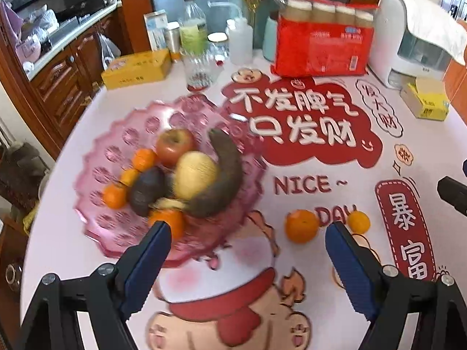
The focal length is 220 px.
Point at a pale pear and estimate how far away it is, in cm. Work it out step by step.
Pixel: (195, 175)
Edge pixels: (172, 189), (211, 159)
Span in pixels = √((211 − 172)² + (189 − 159)²) = 49 px
True span ≈ 6.5 cm
Distance from the camera = focal length × true span / span in pixels = 220 × 6.5 / 49 = 29.2 cm
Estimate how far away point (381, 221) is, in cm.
30.2
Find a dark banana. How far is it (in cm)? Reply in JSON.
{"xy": [223, 176], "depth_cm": 26.9}
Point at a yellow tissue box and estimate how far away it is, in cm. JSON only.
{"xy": [425, 99], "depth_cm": 42.9}
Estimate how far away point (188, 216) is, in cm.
26.3
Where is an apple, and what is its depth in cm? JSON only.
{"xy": [175, 146], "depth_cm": 31.0}
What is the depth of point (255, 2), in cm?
52.4
